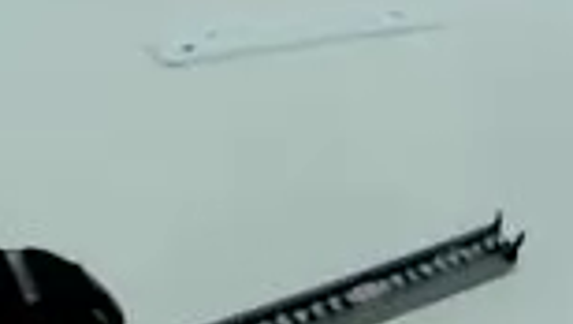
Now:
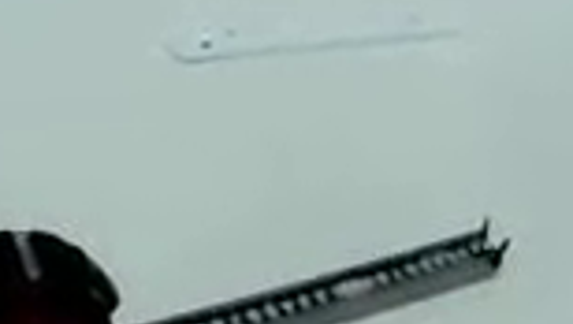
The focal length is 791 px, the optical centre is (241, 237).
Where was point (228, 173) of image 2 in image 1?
[221, 179]
